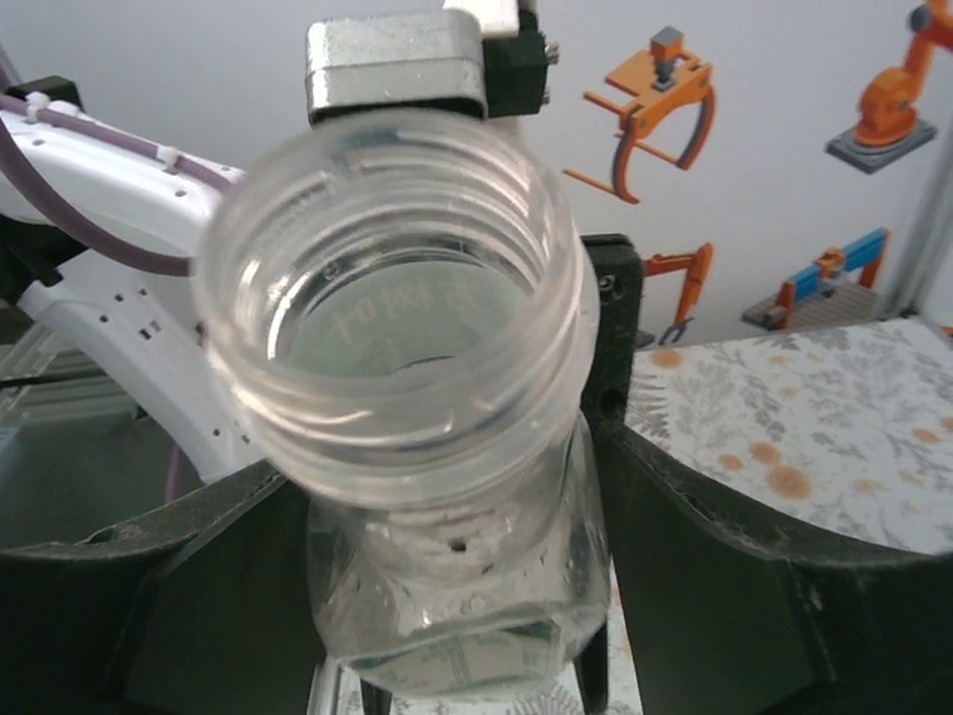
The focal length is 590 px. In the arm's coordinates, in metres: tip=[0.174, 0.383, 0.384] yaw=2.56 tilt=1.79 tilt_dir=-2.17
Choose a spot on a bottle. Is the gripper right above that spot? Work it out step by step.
Bottle: at (448, 514)
Spot straight below the gripper: (472, 430)
Offset right in the image ≈ -0.001 m
Offset up in the image ≈ -0.042 m
Image right, in the arm's axes = (cos(yaw), sin(yaw)) = (cos(2.56), sin(2.56)) = (-0.836, 0.549)
Image up, in the arm's axes = (-sin(yaw), cos(yaw)) = (-0.549, -0.836)
Move = offset right × image right + offset up × image up = -0.001 × (-0.836, 0.549) + (-0.042) × (-0.549, -0.836) = (0.024, 0.035) m
Target = tip + move = (0.174, 0.383) + (0.024, 0.035) = (0.198, 0.418) m
Length of the move = √(0.024² + 0.035²) = 0.042 m
Lined up (within 0.02 m)? 0.042 ≥ 0.02, so no
